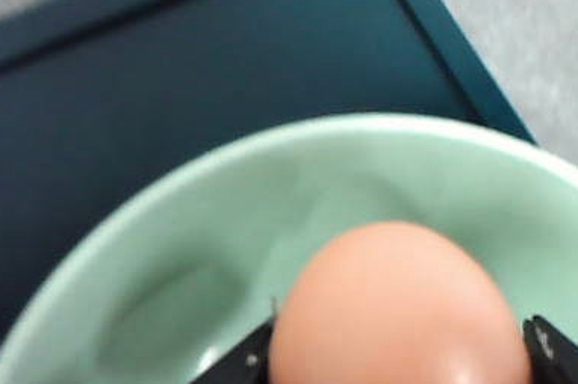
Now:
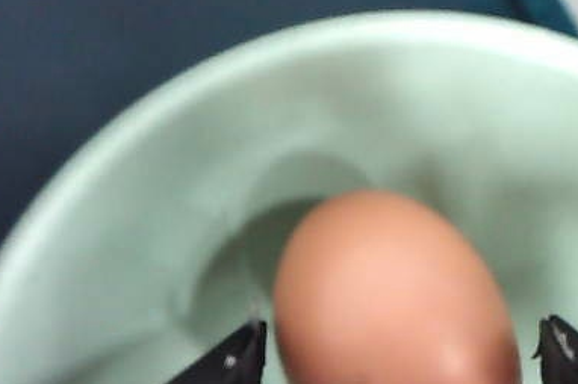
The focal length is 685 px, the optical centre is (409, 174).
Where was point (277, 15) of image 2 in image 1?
[260, 120]
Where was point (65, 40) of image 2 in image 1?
[70, 144]
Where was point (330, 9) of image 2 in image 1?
[307, 114]
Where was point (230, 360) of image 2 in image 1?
on the gripper
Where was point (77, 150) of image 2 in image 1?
[77, 242]
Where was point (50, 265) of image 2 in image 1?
[63, 339]
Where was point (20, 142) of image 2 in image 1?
[25, 236]
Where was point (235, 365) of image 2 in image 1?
on the gripper
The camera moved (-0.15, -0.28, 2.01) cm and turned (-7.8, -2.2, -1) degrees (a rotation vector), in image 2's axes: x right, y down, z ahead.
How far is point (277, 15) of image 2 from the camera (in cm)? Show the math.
Match in image 1: (260, 120)
Lens distortion: small
With the camera's turn undone = (260, 120) rotated by (7.8, 2.2, 1) degrees = (286, 23)
Shift in x = 286 - 277 = 9 px, too small to triangulate
Depth ≈ 16.9 cm
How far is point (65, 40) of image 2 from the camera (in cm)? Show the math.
Match in image 1: (70, 144)
Lens distortion: small
With the camera's turn undone = (70, 144) rotated by (7.8, 2.2, 1) degrees = (99, 45)
Shift in x = 99 - 65 = 34 px
Pixels from centre = 99 - 409 = -310 px
Depth = (focal length * move right - pixels from centre * move ahead) / shift = (685 * (-0.15) - (-310) * 2.01) / 34 = (-102.75 - (-623.1)) / 34 = 520.35 / 34 = 15.3 cm
